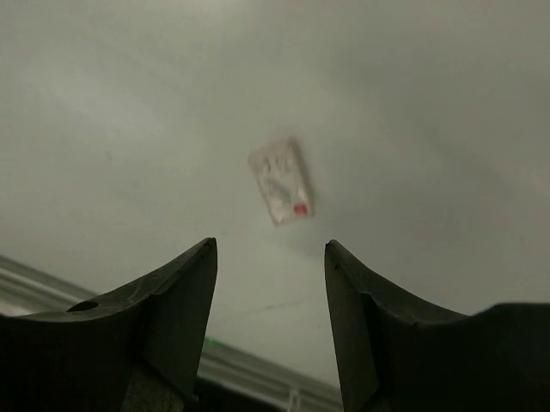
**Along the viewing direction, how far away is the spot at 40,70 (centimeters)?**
21.7 centimeters

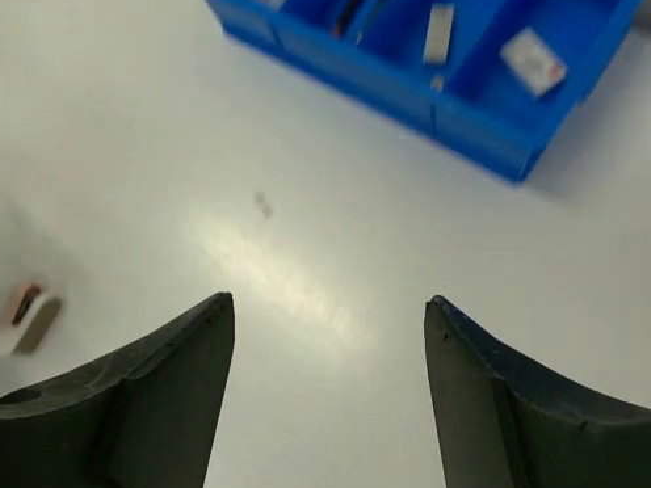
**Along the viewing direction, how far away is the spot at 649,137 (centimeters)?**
41.2 centimeters

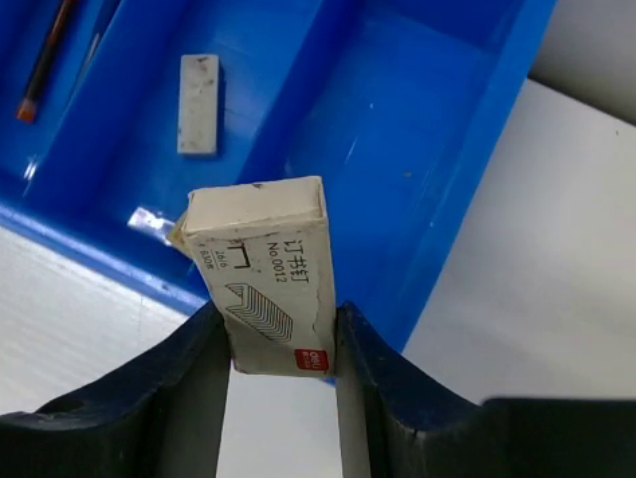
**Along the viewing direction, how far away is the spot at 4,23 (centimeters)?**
27.9 centimeters

